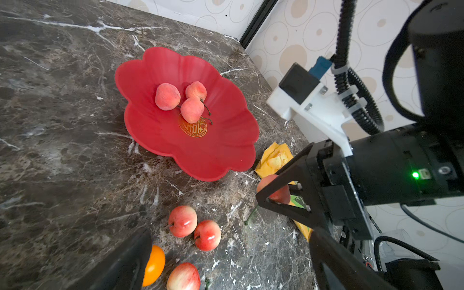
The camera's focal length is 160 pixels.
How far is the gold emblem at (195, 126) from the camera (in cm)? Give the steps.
True size: about 5.6 cm
Edges: (179, 124), (207, 128)
Size in the image = sqrt((207 - 179)^2 + (128 - 124)^2) = 28 px
Distance from the camera = focal length * true size / size in the image = 160 * 5.6 / 28 = 32.0 cm
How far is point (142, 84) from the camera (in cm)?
26.1
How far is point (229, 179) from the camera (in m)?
0.31
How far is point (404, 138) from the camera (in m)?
0.13
